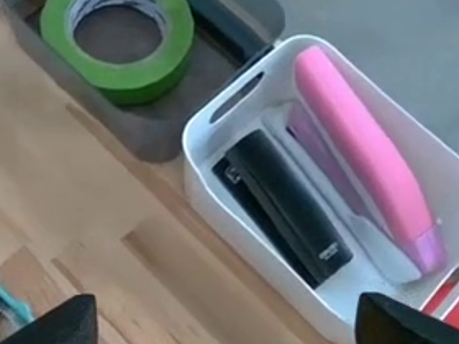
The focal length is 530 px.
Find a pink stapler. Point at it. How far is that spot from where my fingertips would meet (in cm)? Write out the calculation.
Where the fingertips would meet: at (236, 314), depth ≈ 10.9 cm
Pink stapler: at (333, 126), depth ≈ 36.3 cm
Forward = object depth - fingertip depth = 36.3 - 10.9 = 25.4 cm
Right of the fingertips ≈ 9.1 cm
Down from the fingertips ≈ -8.5 cm
Total distance = √(forward² + right² + down²) = √(25.4² + 9.1² + (-8.5)²) = 28.3 cm
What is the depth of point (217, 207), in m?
0.36
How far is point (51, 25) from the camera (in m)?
0.41
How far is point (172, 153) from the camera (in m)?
0.40
